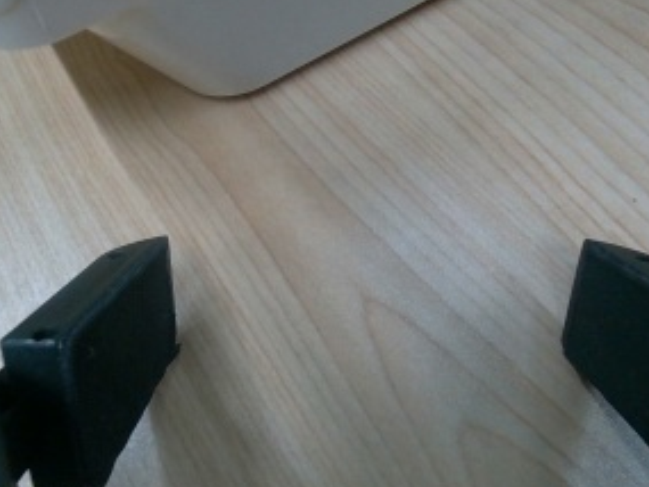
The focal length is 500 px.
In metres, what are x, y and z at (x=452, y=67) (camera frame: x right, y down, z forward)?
(0.035, -0.049, 0.137)

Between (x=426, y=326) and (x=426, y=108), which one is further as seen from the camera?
(x=426, y=108)

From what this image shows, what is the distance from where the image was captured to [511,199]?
0.384 feet

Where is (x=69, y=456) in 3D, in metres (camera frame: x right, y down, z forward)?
(-0.033, 0.027, 0.063)

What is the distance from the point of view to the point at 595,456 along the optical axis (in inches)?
3.58

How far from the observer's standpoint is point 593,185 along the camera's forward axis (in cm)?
11.9

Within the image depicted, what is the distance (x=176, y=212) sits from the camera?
0.377 ft

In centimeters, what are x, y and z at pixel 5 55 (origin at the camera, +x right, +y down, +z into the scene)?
(-9.1, -5.4, 13.9)

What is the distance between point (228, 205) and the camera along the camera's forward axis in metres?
0.116

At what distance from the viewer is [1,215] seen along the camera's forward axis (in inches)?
4.50

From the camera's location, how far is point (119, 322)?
7.1cm

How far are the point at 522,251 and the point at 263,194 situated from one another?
6.1 cm

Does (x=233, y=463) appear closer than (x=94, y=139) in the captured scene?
Yes

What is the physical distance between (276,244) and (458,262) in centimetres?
4.0

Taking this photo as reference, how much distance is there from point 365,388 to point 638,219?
75 millimetres

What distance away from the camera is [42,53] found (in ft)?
0.458

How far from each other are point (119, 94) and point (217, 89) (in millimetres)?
29

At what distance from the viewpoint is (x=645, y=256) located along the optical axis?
3.11 inches

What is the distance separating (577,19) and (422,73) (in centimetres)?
5.3

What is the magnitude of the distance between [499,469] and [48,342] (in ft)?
0.255
